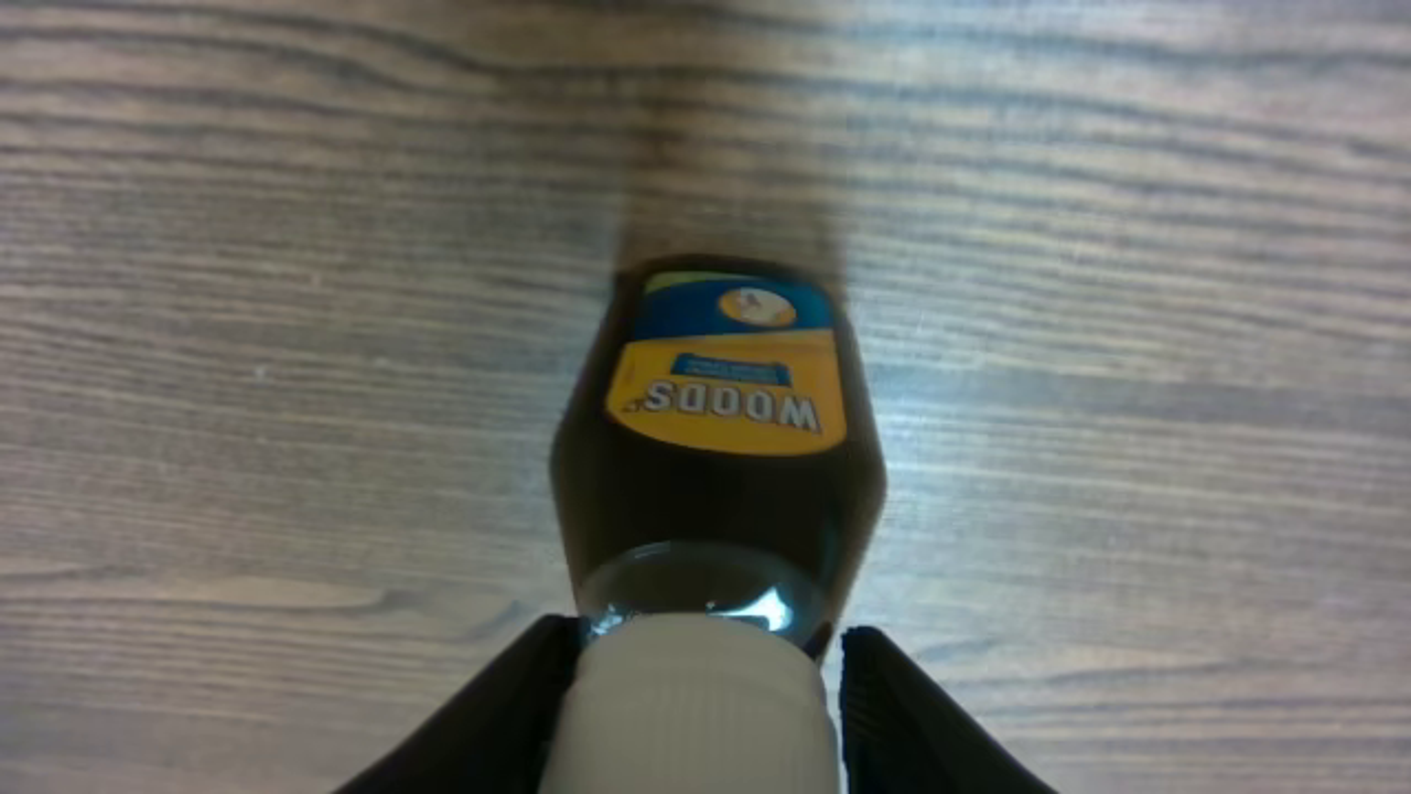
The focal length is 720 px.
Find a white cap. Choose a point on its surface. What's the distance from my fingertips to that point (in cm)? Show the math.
Where the fingertips would meet: pixel (700, 652), depth ~ 9.5 cm
White cap: pixel (693, 717), depth ~ 7.1 cm
Ahead = object depth - fingertip depth = 7.1 - 9.5 = -2.4 cm
Right of the fingertips ~ 0.0 cm
Down from the fingertips ~ -0.2 cm
Total distance = sqrt(ahead**2 + right**2 + down**2) = sqrt((-2.4)**2 + 0.0**2 + (-0.2)**2) = 2.4 cm
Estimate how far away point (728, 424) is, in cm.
10.6
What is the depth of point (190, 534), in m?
0.210
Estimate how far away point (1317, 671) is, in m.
0.209
